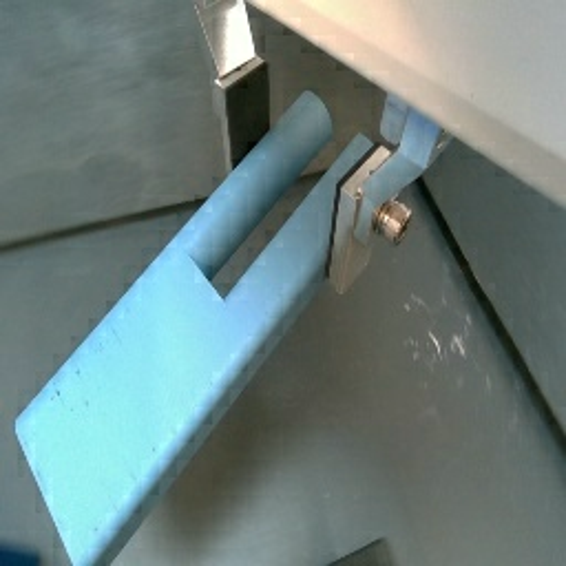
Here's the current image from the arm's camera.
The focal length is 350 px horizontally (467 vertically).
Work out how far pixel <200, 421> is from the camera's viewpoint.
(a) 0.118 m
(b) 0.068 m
(a)

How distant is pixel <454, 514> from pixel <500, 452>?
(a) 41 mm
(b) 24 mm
(a)

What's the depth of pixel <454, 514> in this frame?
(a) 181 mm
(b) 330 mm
(a)

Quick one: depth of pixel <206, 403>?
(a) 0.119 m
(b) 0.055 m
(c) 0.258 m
(a)

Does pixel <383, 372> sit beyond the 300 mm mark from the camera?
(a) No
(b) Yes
(a)

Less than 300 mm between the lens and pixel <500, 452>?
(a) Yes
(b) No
(a)

